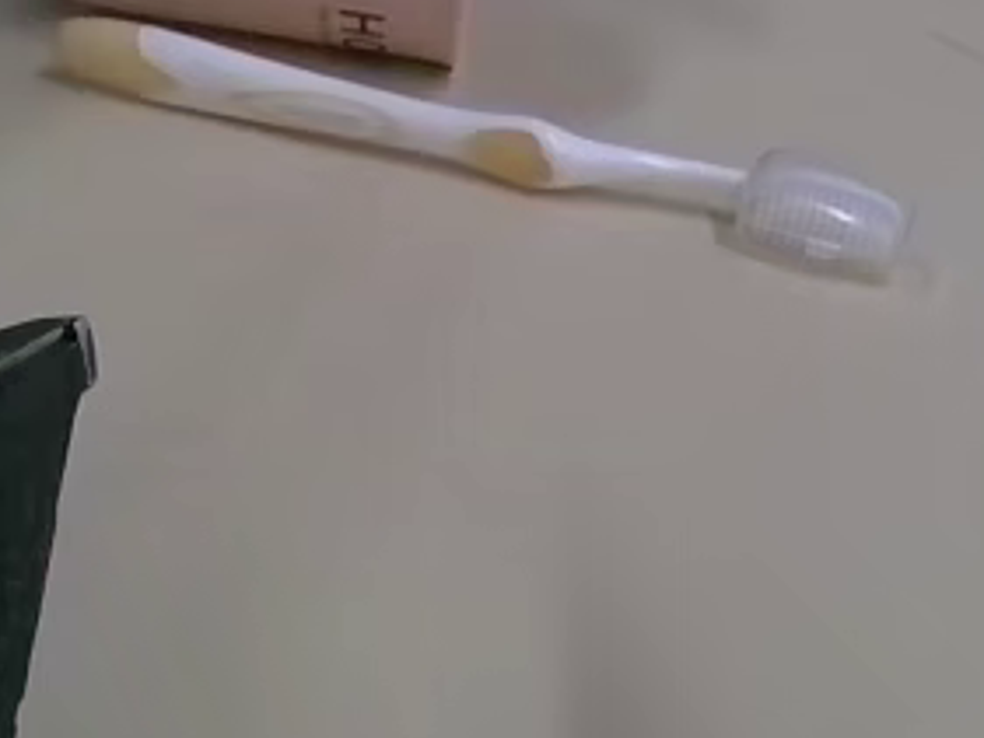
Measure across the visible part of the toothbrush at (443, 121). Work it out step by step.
True span ≈ 18.3 cm
Endpoints: (65, 25), (900, 238)
Span in pixels = sqrt((900 - 65)^2 + (238 - 25)^2) = 862 px
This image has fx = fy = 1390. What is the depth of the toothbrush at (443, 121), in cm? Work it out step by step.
Distance = focal length * true span / span in pixels = 1390 * 18.3 / 862 = 29.5 cm
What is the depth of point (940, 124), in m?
0.37
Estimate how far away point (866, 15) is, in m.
0.46
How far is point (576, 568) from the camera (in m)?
0.19
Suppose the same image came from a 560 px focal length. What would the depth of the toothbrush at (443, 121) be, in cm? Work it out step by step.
Distance = focal length * true span / span in pixels = 560 * 18.3 / 862 = 11.9 cm
